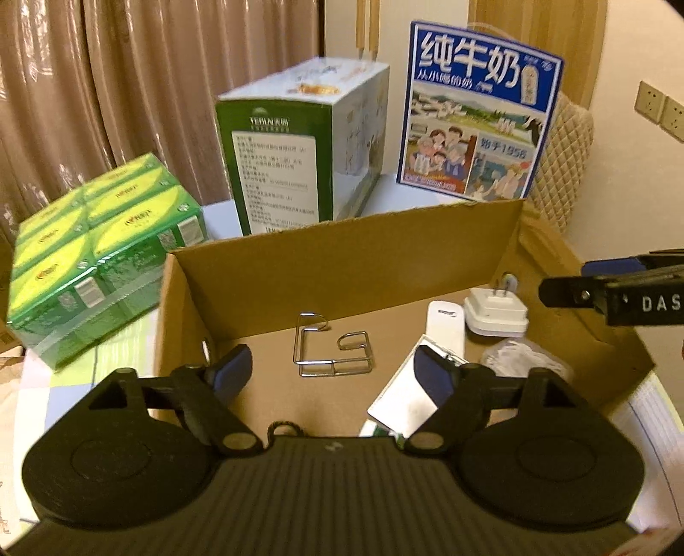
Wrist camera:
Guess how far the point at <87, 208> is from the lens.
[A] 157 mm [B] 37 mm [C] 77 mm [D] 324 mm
D

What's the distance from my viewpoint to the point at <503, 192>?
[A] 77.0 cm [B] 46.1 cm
B

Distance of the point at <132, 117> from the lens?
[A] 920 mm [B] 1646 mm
A

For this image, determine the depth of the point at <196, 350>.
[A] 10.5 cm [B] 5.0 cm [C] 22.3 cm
C

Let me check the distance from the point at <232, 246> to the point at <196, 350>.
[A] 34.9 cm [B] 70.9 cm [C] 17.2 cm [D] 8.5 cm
D

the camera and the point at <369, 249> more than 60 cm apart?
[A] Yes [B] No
B

